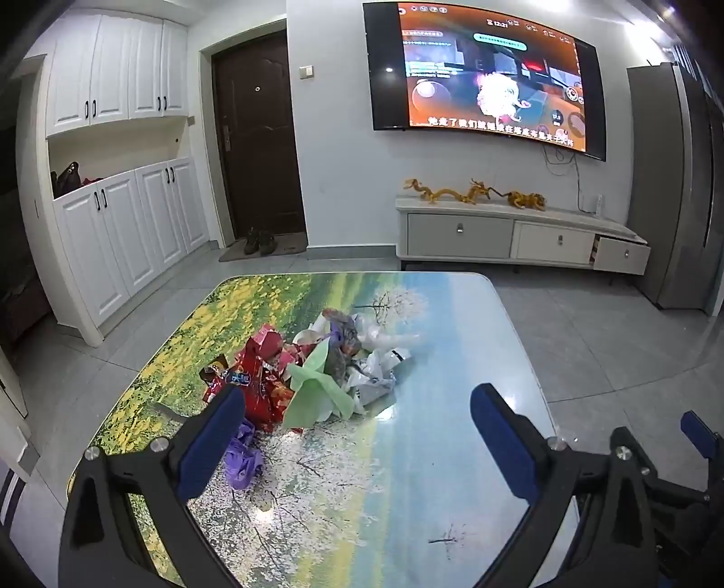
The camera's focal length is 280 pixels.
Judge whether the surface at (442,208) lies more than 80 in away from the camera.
no

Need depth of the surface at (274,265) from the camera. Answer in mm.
1867 mm

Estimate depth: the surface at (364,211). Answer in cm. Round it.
164 cm

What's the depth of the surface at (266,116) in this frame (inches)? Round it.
73 in

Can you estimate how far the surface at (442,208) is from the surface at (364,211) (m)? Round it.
0.53 m

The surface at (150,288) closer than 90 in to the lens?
yes

